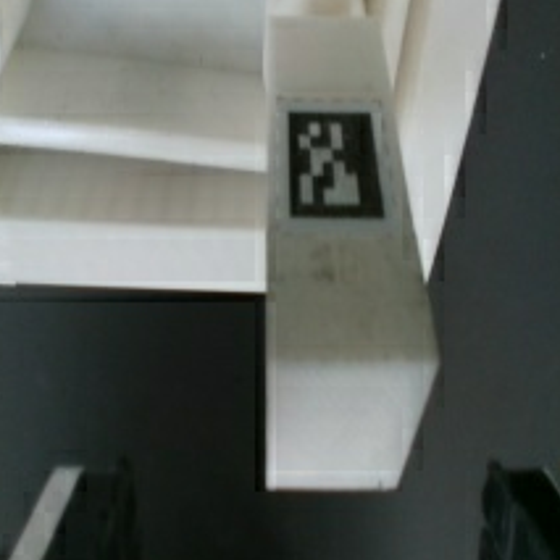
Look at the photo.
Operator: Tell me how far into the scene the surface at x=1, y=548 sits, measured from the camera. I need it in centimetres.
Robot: Roughly 34.3 cm from the viewpoint.
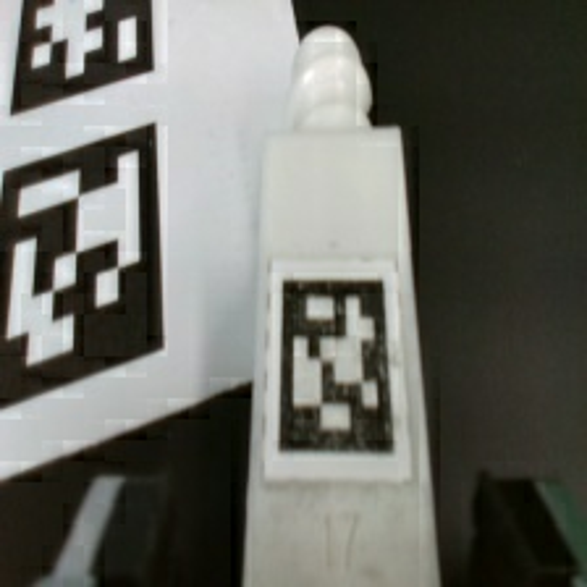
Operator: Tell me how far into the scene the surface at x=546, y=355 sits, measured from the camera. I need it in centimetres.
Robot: Roughly 10.4 cm from the viewpoint.
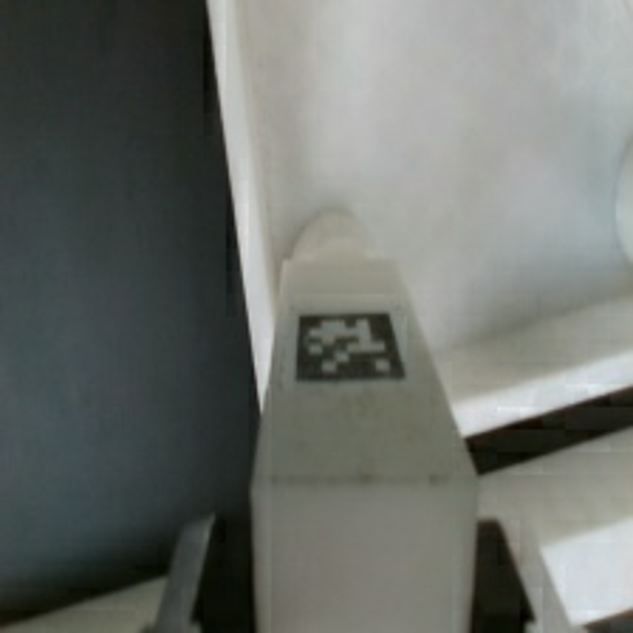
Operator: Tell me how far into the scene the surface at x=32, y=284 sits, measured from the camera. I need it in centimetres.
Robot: Roughly 15.3 cm from the viewpoint.
